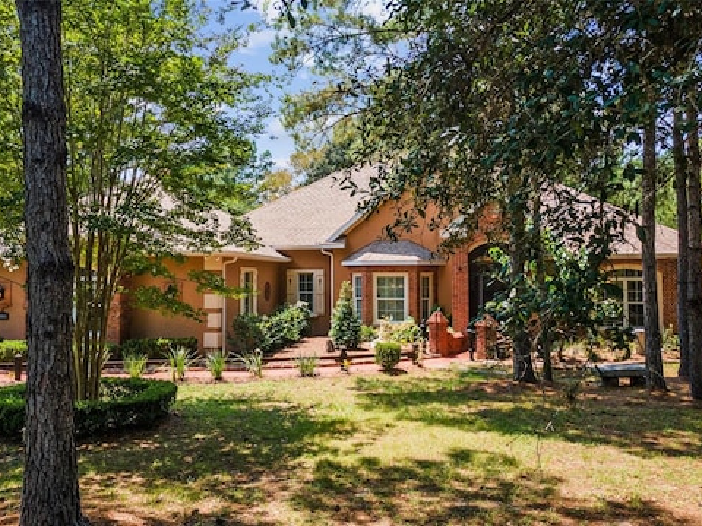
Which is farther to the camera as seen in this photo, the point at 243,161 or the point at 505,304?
the point at 243,161

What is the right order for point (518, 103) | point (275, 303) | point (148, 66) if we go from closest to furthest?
1. point (518, 103)
2. point (148, 66)
3. point (275, 303)

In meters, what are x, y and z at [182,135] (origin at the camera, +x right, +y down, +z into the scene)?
(-2.75, -2.08, 9.13)

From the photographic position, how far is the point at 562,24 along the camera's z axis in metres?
4.67

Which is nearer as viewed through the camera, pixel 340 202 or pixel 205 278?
pixel 205 278

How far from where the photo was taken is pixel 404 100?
5632 millimetres

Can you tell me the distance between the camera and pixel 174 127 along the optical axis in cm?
931

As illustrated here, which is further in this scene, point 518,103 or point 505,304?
point 518,103

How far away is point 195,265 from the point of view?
16655 millimetres

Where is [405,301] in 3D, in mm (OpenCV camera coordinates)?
(1831, 1308, 19504)

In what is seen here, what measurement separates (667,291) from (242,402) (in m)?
14.5

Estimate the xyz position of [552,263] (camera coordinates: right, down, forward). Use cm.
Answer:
(138, 0, 405)

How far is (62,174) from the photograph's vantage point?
14.9 ft

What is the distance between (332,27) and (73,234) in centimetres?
510

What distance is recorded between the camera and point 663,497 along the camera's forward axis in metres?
6.15

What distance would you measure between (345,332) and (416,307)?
301 centimetres

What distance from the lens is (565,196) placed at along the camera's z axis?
14.5 ft

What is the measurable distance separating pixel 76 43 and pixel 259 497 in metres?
6.91

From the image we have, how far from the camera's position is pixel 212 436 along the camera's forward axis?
860 cm

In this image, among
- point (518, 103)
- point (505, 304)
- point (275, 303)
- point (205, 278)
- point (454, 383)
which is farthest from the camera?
point (275, 303)

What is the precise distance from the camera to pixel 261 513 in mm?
5565

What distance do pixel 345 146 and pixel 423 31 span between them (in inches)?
247

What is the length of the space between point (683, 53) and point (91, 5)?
742 centimetres
